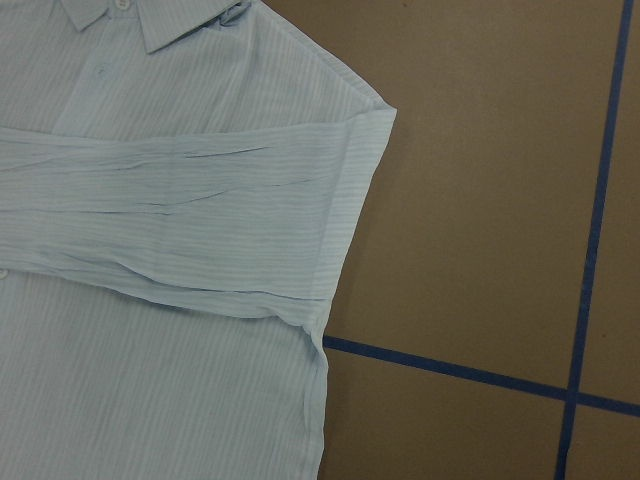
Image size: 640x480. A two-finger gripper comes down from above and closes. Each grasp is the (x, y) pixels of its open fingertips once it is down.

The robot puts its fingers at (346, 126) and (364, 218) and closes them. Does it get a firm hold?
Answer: No

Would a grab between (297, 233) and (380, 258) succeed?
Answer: No

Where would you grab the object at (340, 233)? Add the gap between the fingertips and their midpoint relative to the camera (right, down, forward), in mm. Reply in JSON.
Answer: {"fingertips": [[309, 183], [400, 161]], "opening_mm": 84, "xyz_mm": [30, -58, 404]}

